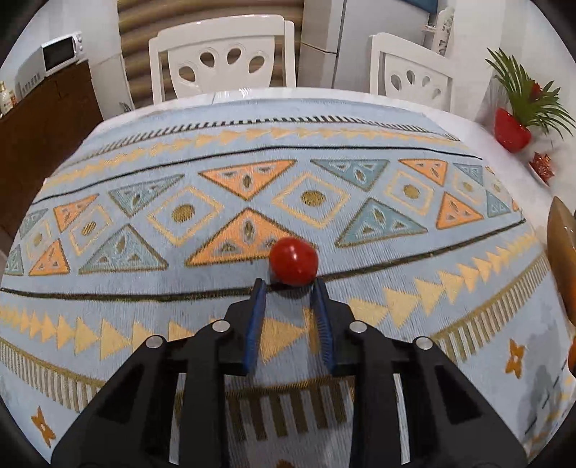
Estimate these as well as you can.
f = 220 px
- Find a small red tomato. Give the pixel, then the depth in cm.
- column 294, row 261, 11.3 centimetres
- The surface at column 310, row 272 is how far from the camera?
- The camera is 11.7 centimetres from the surface at column 310, row 272.
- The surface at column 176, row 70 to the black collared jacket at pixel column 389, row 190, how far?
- I can't answer that: there isn't a black collared jacket in the photo.
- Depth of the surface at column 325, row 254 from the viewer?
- The depth is 14.3 centimetres.
